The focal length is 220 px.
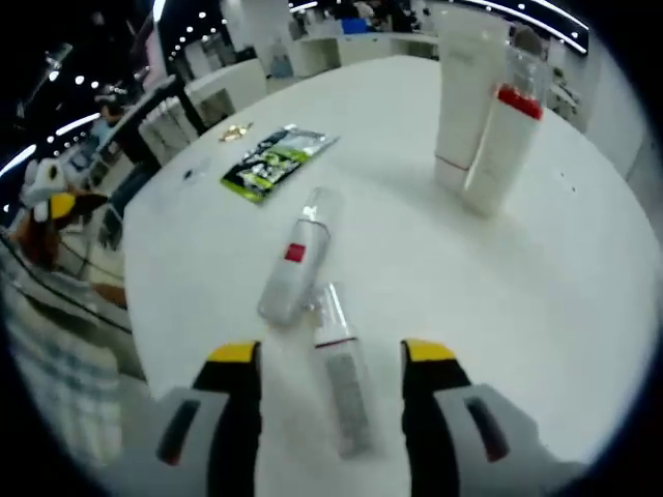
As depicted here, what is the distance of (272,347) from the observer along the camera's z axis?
158mm

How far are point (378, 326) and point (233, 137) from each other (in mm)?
408

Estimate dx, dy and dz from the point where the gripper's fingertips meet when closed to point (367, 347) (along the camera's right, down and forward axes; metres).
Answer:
(0.015, 0.020, 0.023)

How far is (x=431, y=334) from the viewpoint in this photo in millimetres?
147

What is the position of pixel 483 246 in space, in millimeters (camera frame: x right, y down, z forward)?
(146, 0, 173)

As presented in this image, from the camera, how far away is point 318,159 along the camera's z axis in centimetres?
26.4

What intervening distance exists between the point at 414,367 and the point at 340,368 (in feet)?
0.164

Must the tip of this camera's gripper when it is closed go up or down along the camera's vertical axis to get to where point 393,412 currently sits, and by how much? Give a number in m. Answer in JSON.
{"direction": "down", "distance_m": 0.065}

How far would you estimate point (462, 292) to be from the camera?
0.159m

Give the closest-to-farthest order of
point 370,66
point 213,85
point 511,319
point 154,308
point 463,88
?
point 463,88, point 511,319, point 154,308, point 370,66, point 213,85

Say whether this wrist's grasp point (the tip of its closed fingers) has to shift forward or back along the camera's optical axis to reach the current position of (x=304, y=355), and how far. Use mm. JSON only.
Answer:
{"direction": "forward", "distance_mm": 25}

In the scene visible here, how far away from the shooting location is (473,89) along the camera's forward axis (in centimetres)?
10.0

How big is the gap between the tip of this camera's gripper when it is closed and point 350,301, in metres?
0.045

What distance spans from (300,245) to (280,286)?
0.034m

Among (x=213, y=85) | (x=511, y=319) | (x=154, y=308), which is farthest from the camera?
(x=213, y=85)

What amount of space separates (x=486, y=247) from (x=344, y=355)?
6.50 inches

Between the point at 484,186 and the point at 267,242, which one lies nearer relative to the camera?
the point at 484,186

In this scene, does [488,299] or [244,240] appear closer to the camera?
[488,299]

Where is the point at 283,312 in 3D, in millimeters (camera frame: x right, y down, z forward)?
(-33, 45, 143)

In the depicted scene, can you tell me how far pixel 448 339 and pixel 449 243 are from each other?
8.7 cm

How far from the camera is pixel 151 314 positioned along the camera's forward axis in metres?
0.185

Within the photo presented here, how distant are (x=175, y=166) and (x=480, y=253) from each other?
54.6 cm

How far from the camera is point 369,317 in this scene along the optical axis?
0.534 feet

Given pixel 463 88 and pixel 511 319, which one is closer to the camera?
pixel 463 88

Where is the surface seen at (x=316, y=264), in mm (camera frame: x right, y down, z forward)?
(-12, 13, 166)

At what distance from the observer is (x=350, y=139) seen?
279 mm

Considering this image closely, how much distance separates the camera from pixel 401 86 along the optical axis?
0.392m
